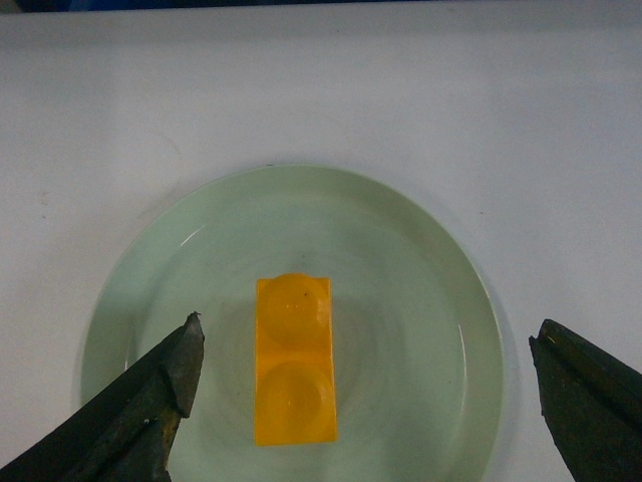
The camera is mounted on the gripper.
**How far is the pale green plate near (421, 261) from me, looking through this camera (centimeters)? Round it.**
Looks like 20 cm.

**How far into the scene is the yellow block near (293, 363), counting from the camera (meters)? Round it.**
Close to 0.14 m.

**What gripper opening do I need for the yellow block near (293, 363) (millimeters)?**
roughly 28 mm

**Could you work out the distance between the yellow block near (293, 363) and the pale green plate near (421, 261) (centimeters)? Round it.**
~9 cm

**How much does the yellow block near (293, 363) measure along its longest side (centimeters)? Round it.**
close to 6 cm

